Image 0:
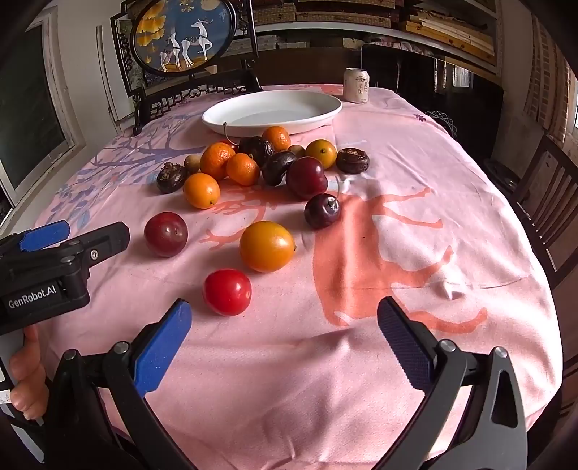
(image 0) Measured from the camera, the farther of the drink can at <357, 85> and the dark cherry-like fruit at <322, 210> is the drink can.
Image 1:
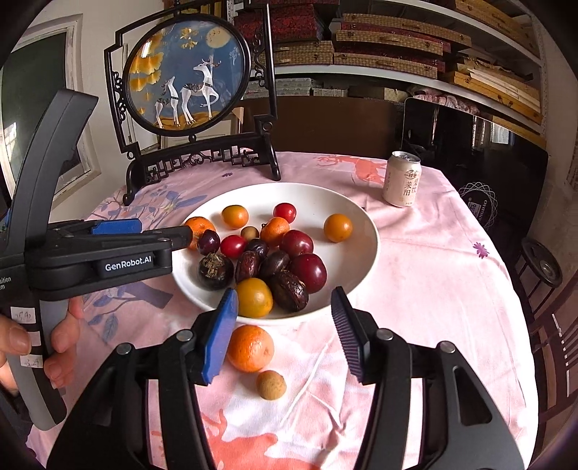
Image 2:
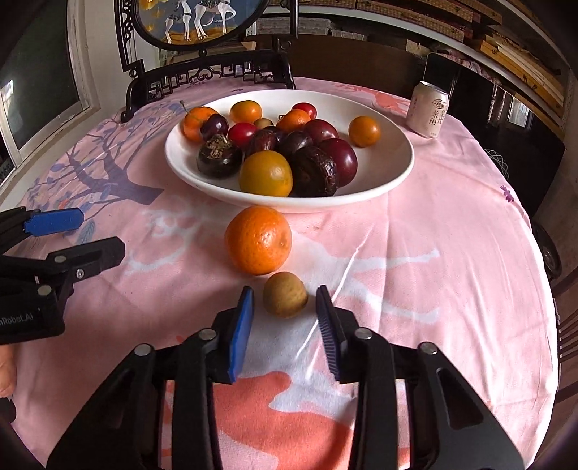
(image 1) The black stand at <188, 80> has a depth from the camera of 14.4 inches.
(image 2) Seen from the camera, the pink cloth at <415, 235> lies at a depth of 6.2 inches.
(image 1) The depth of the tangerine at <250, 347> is 6.0 inches.
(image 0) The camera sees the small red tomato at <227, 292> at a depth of 4.9 inches.
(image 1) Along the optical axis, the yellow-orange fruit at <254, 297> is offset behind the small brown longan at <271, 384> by 1.6 inches.
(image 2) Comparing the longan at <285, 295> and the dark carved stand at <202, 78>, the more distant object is the dark carved stand.
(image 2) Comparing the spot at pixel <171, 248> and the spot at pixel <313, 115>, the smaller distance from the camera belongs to the spot at pixel <171, 248>.
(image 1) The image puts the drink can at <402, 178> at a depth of 12.9 inches.
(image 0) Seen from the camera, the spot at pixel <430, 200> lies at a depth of 7.9 inches.
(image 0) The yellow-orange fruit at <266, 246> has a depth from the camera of 5.7 inches.
